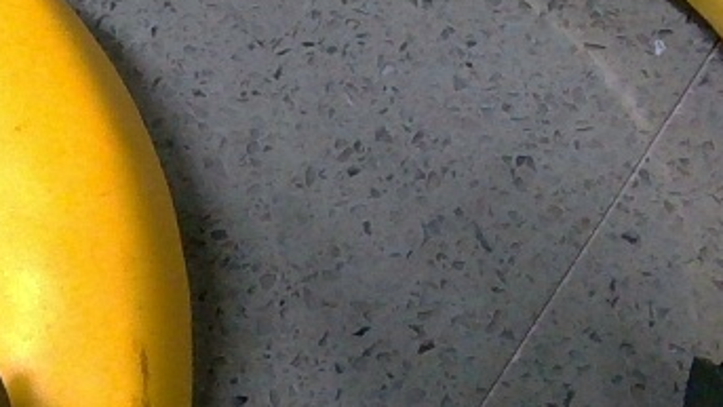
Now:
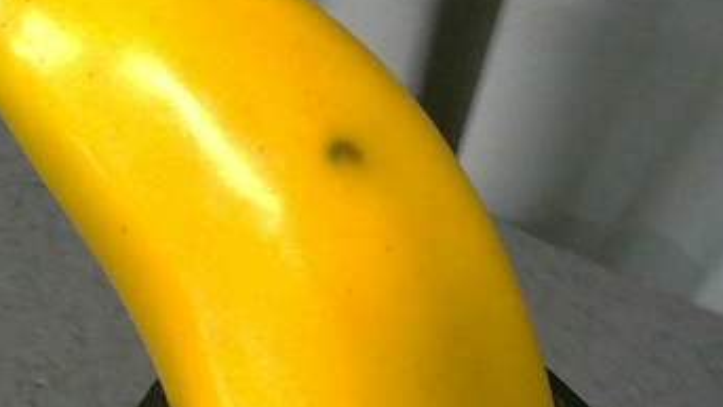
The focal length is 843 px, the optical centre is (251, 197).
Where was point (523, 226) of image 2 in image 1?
out of view
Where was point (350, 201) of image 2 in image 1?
moved
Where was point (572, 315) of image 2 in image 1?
out of view
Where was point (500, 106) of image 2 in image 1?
out of view
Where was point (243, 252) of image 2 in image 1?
moved
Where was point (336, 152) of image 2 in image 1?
moved
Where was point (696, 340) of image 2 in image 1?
out of view
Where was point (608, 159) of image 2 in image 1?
out of view
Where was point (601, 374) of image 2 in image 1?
out of view
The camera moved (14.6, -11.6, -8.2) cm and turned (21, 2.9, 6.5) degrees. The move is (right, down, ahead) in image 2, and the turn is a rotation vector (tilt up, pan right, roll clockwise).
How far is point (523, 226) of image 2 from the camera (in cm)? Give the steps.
Same point in image 1: out of view, so can't triangulate
Depth ≈ 37.7 cm
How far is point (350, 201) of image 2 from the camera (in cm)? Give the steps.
Same point in image 1: it moved, so can't triangulate
Depth ≈ 7.2 cm
